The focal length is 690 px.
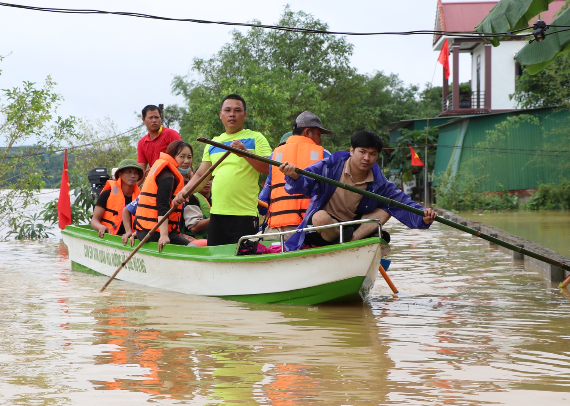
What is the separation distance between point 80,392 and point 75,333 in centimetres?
170

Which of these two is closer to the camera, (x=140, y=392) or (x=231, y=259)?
(x=140, y=392)

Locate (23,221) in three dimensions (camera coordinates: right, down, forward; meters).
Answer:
(-6.24, 0.45, 16.58)

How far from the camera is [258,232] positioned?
739 centimetres

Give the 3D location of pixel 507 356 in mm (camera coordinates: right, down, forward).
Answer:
(1388, 959, 4262)

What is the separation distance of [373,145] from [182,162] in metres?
2.66

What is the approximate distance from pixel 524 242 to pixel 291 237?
4671 mm

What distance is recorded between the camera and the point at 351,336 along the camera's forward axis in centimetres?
498

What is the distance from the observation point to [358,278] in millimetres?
5969

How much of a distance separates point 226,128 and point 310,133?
0.82m

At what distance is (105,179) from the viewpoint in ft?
33.7

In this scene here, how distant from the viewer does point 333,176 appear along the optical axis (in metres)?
6.24

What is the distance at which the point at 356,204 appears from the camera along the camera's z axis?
20.8ft

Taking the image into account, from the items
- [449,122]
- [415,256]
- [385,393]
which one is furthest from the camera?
[449,122]

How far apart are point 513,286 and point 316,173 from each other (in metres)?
3.07

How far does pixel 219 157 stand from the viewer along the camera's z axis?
641 cm

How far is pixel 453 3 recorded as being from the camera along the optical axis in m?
32.7

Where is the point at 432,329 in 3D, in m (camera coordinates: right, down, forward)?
(1.12, 0.96, 5.18)

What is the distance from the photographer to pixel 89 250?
360 inches

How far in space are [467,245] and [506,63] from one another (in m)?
21.6

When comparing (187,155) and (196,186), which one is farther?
(187,155)

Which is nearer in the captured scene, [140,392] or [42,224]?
[140,392]

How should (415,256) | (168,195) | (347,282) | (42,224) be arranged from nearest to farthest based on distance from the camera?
(347,282) < (168,195) < (415,256) < (42,224)
